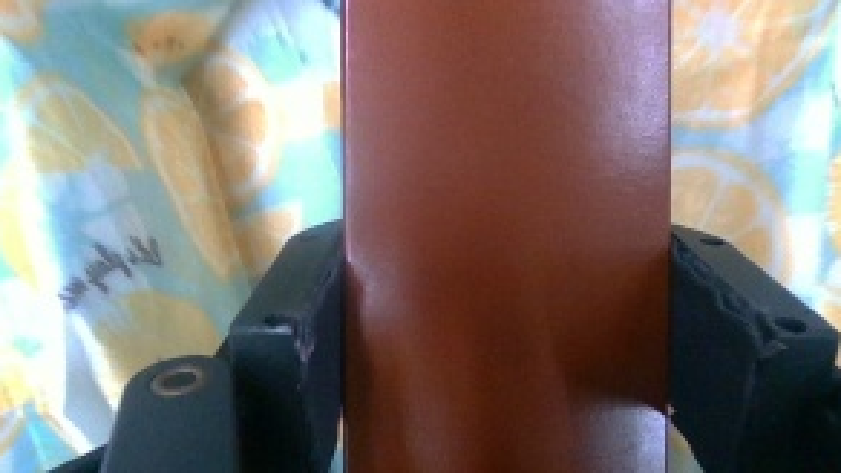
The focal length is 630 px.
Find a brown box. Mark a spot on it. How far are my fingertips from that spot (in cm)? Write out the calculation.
Where the fingertips would meet: at (489, 278), depth ≈ 11.2 cm
Brown box: at (502, 186), depth ≈ 8.8 cm
Ahead = object depth − fingertip depth = 8.8 − 11.2 = -2.4 cm
Right of the fingertips ≈ 0.0 cm
Down from the fingertips ≈ -1.4 cm
Total distance = √(ahead² + right² + down²) = √((-2.4)² + 0.0² + (-1.4)²) = 2.8 cm
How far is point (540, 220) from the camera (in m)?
0.09
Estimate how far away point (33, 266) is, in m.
0.16
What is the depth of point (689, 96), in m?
0.16
